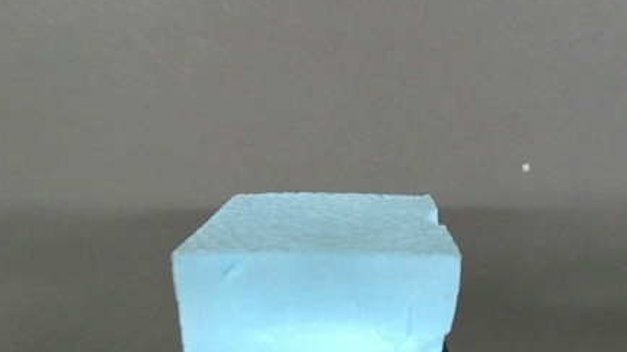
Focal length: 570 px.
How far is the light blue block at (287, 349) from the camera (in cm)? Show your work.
Physical size ≈ 5.3 cm
Opposite edges: (184, 349), (441, 349)
Size in the image = 441 − 184 = 257 px
Depth = focal length × physical size / size in the image = 570 × 5.3 / 257 = 11.8 cm
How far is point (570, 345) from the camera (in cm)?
26.0
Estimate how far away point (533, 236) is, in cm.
25.2
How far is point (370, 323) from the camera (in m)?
0.115
